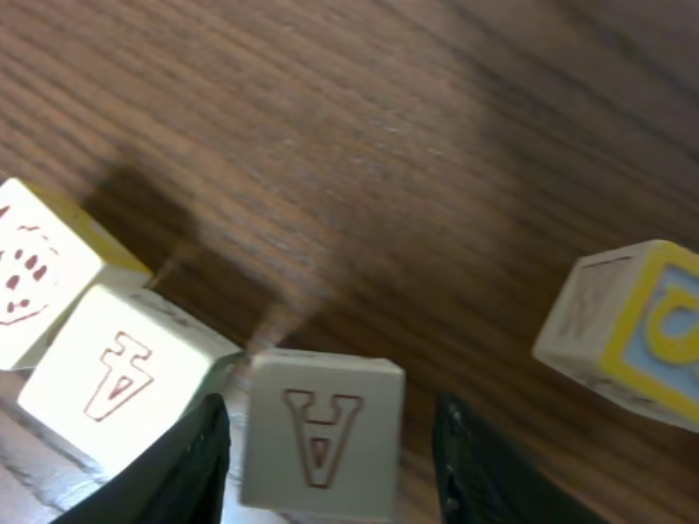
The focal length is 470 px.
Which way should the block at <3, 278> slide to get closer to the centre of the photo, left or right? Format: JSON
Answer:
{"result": "right"}
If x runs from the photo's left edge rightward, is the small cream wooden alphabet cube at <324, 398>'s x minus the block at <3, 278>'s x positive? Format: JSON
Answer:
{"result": "yes"}
